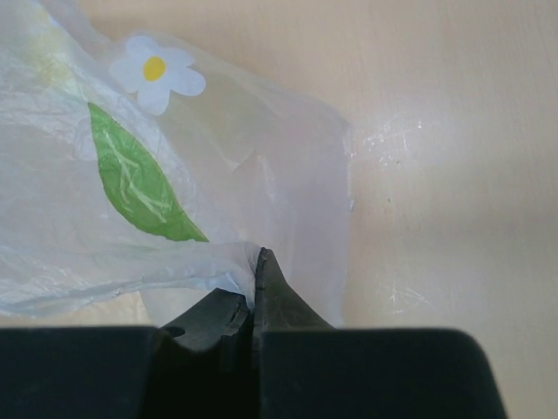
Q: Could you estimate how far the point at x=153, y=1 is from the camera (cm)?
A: 24.7 cm
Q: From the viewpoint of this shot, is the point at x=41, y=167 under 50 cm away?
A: yep
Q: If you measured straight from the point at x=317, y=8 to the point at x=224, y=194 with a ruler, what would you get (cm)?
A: 12.7 cm
